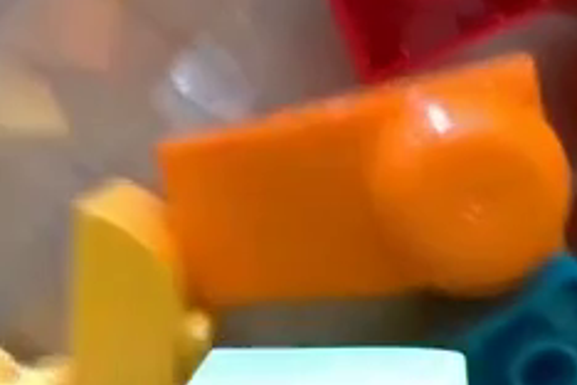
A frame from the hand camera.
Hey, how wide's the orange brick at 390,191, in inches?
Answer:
1.3 inches or so.
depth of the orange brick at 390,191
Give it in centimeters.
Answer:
Maybe 11.4 centimeters.
